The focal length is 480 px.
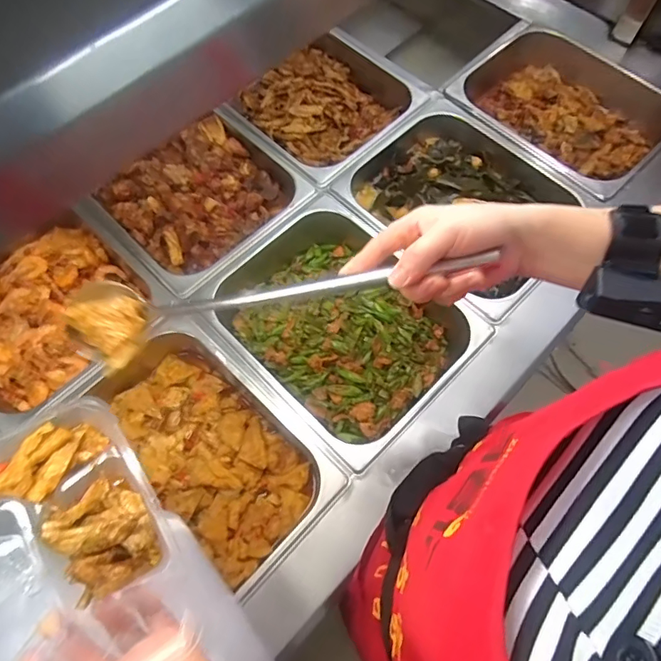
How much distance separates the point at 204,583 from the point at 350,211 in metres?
0.503

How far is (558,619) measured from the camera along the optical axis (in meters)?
0.192

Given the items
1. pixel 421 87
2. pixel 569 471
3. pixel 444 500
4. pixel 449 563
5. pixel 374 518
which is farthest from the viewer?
pixel 421 87

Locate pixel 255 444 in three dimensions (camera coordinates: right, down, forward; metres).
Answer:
(-0.095, 0.144, 0.613)

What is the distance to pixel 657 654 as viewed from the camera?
0.515ft

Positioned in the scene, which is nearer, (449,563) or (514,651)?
(514,651)

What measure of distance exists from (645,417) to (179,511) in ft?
1.636

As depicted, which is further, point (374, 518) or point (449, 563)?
point (374, 518)

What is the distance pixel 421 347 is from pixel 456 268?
332 millimetres

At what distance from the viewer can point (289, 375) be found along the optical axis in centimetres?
64.1

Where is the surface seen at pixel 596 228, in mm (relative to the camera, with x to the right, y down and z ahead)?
(200, -76, 363)

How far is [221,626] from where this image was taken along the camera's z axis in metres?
0.440

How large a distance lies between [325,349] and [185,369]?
19.9 centimetres

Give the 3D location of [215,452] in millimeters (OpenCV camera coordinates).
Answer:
(-145, 154, 610)

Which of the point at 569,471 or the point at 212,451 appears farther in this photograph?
the point at 212,451

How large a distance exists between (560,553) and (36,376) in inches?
26.11

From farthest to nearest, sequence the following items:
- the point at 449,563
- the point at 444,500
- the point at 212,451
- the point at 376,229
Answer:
the point at 376,229, the point at 212,451, the point at 444,500, the point at 449,563

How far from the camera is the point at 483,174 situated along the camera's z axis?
76.6 cm

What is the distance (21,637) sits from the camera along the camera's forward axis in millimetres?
340

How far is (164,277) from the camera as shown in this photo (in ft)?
2.178

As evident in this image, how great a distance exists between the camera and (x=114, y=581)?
336mm

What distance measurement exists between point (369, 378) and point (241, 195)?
348mm

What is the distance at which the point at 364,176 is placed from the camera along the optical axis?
77.3cm
